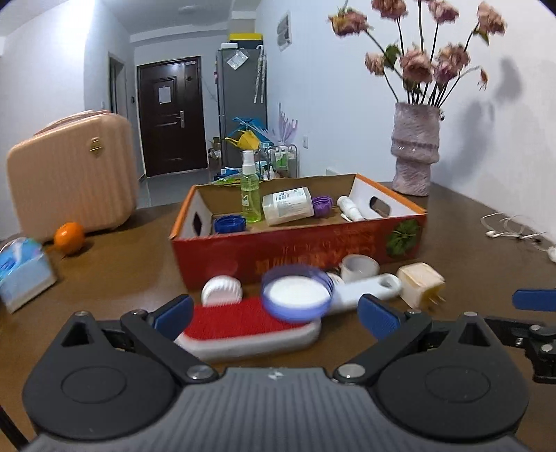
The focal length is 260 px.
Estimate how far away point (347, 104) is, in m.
1.249
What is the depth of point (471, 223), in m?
0.447
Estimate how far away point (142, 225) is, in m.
0.482
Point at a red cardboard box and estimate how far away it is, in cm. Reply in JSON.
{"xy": [389, 236], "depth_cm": 31.3}
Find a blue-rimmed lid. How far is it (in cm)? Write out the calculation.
Pixel: (286, 303)
Edge pixels: (261, 293), (332, 293)
Span in pixels = 332 - 261 = 71 px
True span: about 6.5 cm
Distance = focal length * true span / span in pixels = 260 * 6.5 / 71 = 23.8 cm
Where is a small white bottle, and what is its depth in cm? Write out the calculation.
Pixel: (286, 206)
Edge pixels: (263, 211), (311, 200)
Span in pixels = sqrt((311 - 263)^2 + (211 - 200)^2) = 49 px
True span: about 8.3 cm
Distance = focal length * true span / span in pixels = 260 * 8.3 / 49 = 44.0 cm
